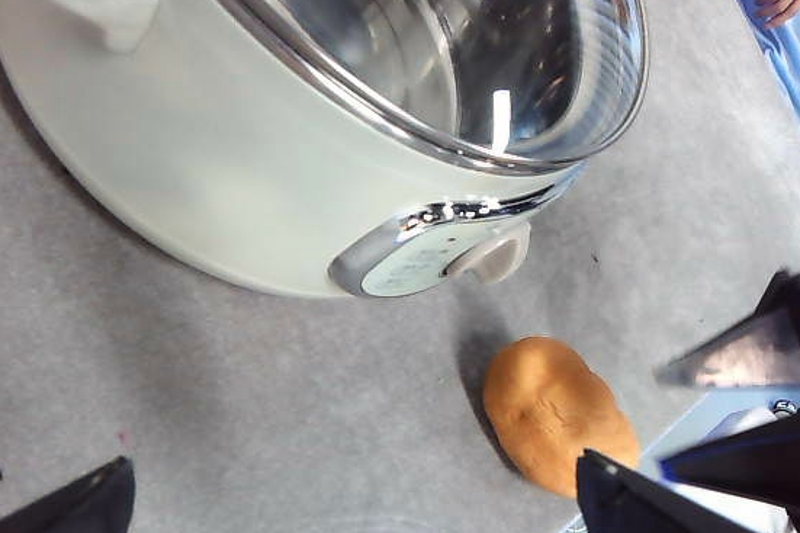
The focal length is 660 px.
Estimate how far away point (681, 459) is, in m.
0.248
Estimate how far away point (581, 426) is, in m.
0.335
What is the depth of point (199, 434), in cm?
27.1
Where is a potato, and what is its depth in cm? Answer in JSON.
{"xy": [559, 414], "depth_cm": 33.6}
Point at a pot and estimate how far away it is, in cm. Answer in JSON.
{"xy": [246, 167], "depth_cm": 20.5}
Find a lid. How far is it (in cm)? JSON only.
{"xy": [491, 67], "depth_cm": 33.5}
